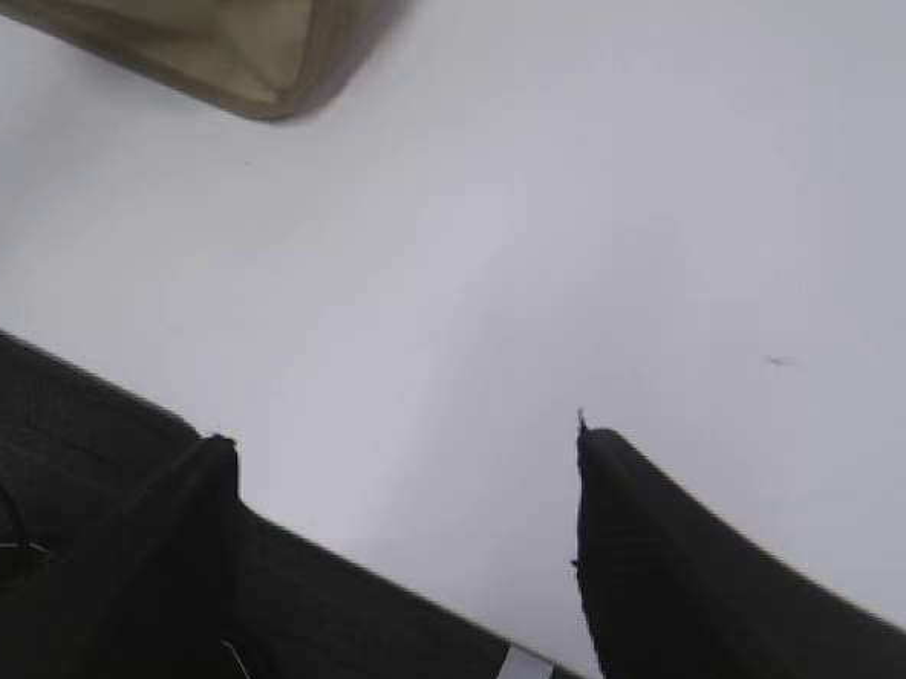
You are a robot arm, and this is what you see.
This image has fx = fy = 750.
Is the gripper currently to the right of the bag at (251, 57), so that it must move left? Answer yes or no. Yes.
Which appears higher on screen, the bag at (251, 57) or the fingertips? The bag at (251, 57).
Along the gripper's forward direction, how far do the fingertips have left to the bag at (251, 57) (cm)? 33.5
